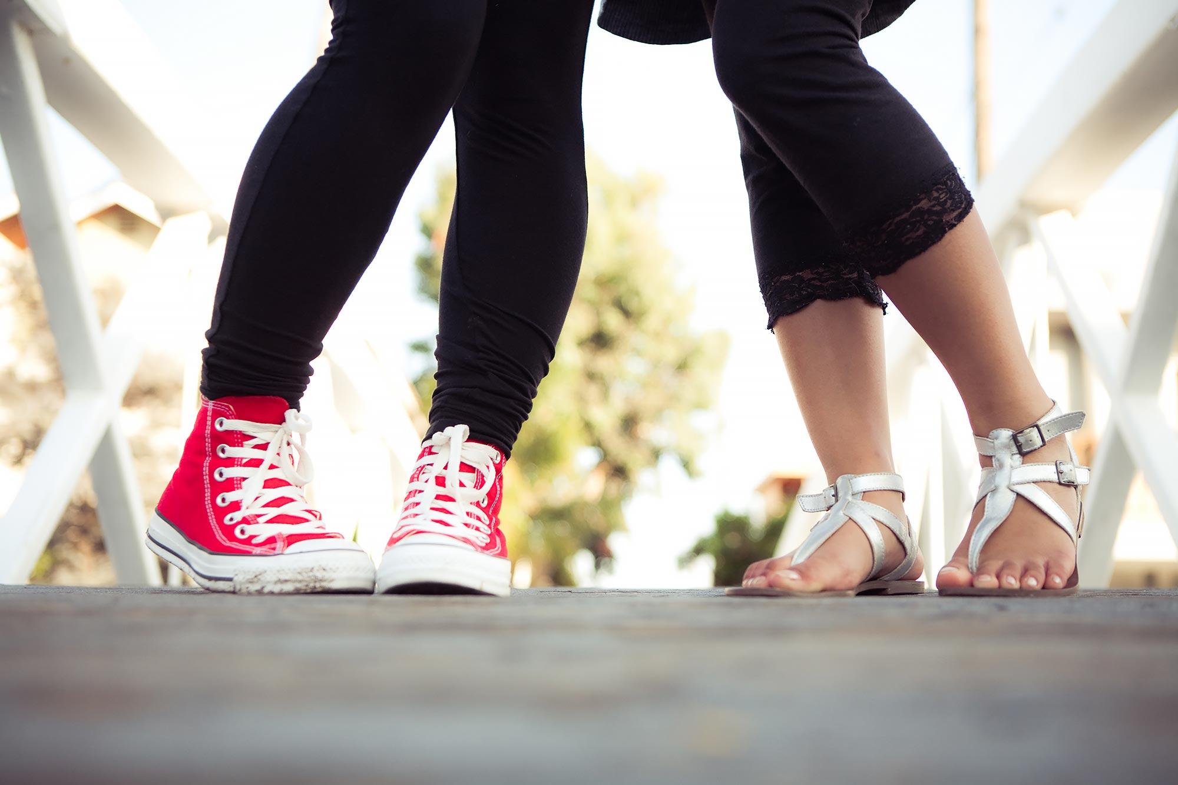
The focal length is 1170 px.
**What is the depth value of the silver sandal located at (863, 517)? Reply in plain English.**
The distance between the lens and the silver sandal located at (863, 517) is 35.0 inches.

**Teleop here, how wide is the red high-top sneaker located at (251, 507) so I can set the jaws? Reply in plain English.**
A gripper closing on the red high-top sneaker located at (251, 507) needs an opening of about 4.7 inches.

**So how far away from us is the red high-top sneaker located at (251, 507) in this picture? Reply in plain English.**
The estimated depth of the red high-top sneaker located at (251, 507) from the camera is 32.3 inches.

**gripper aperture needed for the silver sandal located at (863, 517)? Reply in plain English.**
For the silver sandal located at (863, 517), the width is 3.7 inches.

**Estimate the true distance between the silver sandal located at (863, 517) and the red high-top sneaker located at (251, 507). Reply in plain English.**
Taking depth into account, the silver sandal located at (863, 517) and the red high-top sneaker located at (251, 507) are 17.8 inches apart.

